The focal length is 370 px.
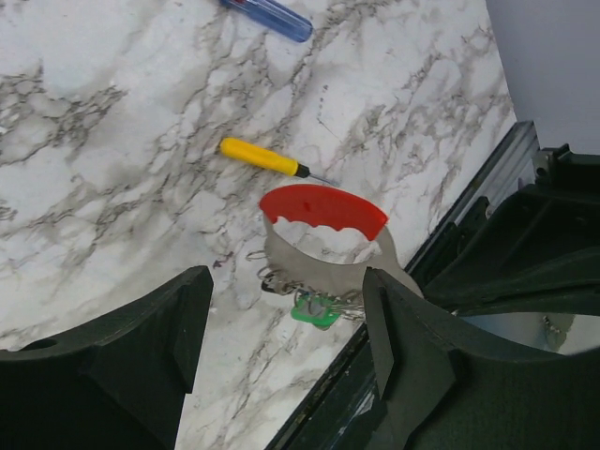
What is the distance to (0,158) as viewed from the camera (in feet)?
0.838

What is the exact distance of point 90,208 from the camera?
29.1cm

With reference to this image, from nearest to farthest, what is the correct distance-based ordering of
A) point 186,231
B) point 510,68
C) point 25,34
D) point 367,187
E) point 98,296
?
point 25,34, point 98,296, point 186,231, point 367,187, point 510,68

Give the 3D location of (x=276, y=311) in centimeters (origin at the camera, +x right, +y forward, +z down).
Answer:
(-3.0, 40.9, 9.1)

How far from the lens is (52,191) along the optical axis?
0.903ft

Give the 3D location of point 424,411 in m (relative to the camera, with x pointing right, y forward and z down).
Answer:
(0.026, 0.077, 0.038)

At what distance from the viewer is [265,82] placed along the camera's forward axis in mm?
369

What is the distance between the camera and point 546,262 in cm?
17.2

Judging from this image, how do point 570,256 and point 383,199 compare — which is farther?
point 383,199

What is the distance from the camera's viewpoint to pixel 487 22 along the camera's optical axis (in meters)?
0.590

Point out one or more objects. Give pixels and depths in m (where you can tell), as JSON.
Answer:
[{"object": "green key", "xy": [314, 309]}, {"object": "yellow screwdriver", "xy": [267, 158], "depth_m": 0.363}]

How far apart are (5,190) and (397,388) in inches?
11.64

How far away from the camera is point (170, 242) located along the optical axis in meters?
0.332

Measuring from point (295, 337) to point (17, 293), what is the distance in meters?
0.271

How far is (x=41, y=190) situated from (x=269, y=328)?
9.83 inches

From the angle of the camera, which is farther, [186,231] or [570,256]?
[186,231]

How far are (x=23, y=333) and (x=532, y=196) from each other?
0.358 meters

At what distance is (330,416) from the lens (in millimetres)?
479
